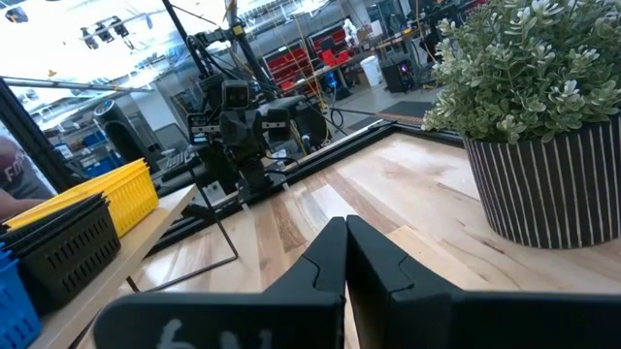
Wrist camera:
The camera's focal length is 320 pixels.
Fingertips to the black basket at pixel (x=68, y=250), what's the distance? Roughly is fine. Say it as you would aloud.

twenty-nine centimetres

In the left-right direction, how far is the yellow basket at pixel (x=126, y=185) from the fingers? Roughly is fine. Say it as you would aloud.

left by twenty-six centimetres

how much up/down does the arm need to go, in the tool frame, to face the blue basket at pixel (x=20, y=325) straight on
Roughly is fine. Say it as you would aloud.

down by twelve centimetres

Across and up/down, how far is the potted green plant at pixel (x=527, y=71) from where the TCP is pointing? Roughly is fine. Say it as you would aloud.

right by fifteen centimetres, up by five centimetres

